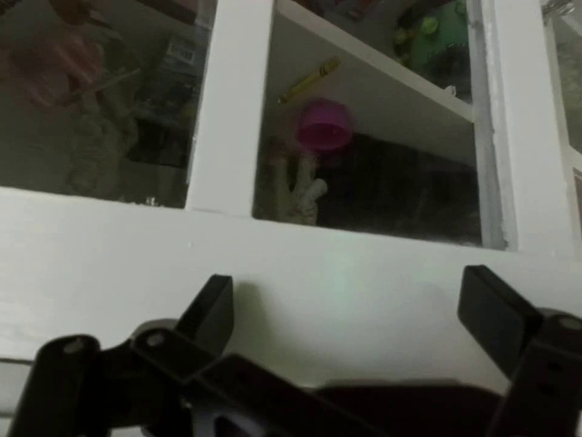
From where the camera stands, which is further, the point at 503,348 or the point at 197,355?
the point at 503,348

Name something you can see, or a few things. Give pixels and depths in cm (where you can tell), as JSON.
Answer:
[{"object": "pink cup", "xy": [325, 124], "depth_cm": 48.2}, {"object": "glass", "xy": [402, 145]}]

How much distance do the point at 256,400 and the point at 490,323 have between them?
0.093 meters

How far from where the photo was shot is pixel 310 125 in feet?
1.589

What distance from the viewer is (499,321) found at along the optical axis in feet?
0.459

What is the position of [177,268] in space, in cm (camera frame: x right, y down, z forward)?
(-4.2, 1.9, 16.3)

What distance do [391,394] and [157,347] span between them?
5.5cm

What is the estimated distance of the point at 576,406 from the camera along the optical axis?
0.273ft

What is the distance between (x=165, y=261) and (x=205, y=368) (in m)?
0.077

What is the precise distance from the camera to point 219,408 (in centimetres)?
8.9

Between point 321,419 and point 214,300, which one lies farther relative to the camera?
point 214,300

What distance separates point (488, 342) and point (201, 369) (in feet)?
0.319

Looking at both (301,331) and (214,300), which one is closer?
(214,300)

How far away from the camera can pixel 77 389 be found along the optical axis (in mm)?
88

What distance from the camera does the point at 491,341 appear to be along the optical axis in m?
0.144

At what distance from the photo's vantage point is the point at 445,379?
16.8cm

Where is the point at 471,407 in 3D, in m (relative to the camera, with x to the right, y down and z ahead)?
(0.036, 0.038, 0.091)

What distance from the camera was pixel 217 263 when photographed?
167 millimetres
